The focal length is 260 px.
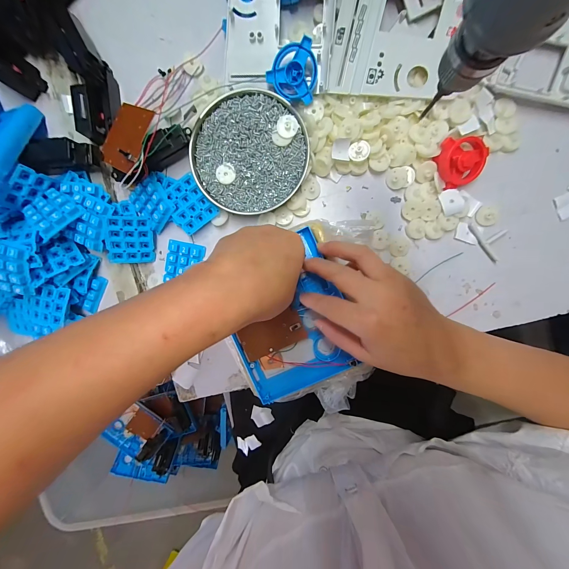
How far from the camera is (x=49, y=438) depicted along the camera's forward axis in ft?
0.417

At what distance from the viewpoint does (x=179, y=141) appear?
0.302 meters

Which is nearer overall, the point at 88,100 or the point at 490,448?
the point at 490,448

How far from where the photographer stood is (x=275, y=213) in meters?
0.320

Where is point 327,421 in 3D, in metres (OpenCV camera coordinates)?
(0.061, 0.192, 0.366)

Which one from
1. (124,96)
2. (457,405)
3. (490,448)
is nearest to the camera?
(490,448)

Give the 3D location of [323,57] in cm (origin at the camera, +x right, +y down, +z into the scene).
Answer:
(4.2, -24.6, 28.2)

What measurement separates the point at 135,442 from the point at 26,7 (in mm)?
877

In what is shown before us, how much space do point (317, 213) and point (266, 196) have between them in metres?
0.065

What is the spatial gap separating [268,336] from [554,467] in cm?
27.3

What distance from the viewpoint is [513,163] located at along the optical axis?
0.296m

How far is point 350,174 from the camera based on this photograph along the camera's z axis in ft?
1.028

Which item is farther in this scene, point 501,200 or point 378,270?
point 501,200

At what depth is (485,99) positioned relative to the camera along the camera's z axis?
28.3 centimetres

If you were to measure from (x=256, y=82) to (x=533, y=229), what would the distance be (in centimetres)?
35.6

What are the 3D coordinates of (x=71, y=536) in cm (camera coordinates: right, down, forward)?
(-94.3, 111.8, 115.5)

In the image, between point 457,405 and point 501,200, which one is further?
point 457,405

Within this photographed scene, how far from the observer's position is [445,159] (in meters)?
0.285

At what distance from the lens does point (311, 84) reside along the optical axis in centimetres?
27.9

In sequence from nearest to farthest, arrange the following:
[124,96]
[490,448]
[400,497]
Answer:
[400,497]
[490,448]
[124,96]

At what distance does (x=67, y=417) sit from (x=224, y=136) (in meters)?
0.303

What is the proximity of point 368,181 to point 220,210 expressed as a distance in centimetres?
18.4

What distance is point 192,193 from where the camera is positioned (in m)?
0.318
